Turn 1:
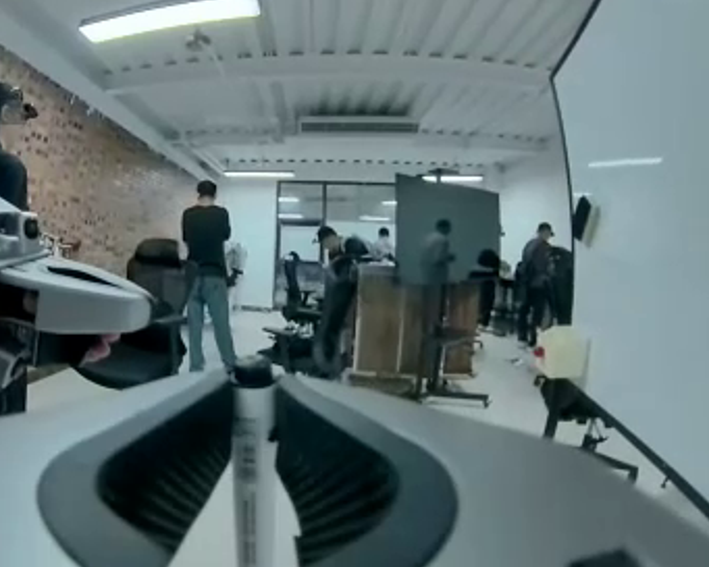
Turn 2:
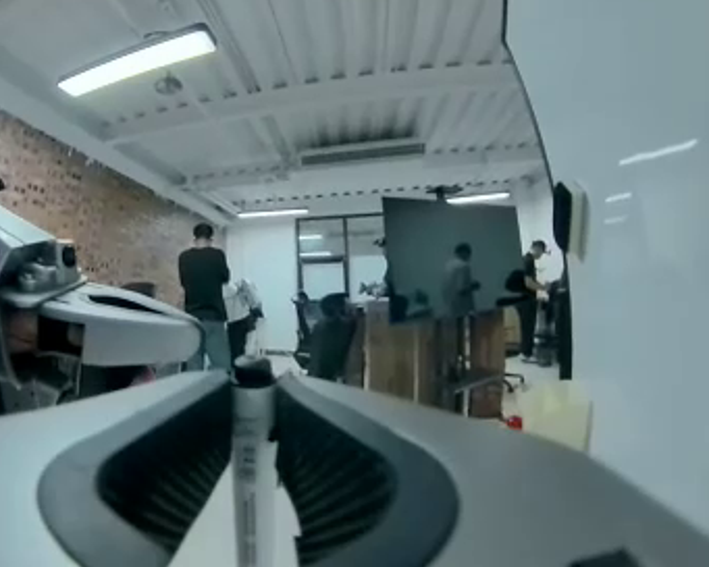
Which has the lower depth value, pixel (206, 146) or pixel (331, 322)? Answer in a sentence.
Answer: It looks like pixel (331, 322) is nearer.
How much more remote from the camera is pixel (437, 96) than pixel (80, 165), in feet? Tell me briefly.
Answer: Estimated 2.6 feet.
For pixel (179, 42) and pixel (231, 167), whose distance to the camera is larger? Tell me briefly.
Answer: Probably pixel (231, 167).
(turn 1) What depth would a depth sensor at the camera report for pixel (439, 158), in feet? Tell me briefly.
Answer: 16.2 feet.
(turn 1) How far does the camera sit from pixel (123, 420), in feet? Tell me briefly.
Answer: About 0.2 feet.
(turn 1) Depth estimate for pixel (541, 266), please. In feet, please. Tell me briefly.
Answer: Roughly 12.6 feet from the viewpoint.
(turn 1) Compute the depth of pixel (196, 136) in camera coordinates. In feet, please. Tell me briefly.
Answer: 11.8 feet or so.
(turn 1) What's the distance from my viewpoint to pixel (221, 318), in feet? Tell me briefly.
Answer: Maybe 8.9 feet.
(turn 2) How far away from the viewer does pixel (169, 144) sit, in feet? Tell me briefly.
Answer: Estimated at 9.8 feet.
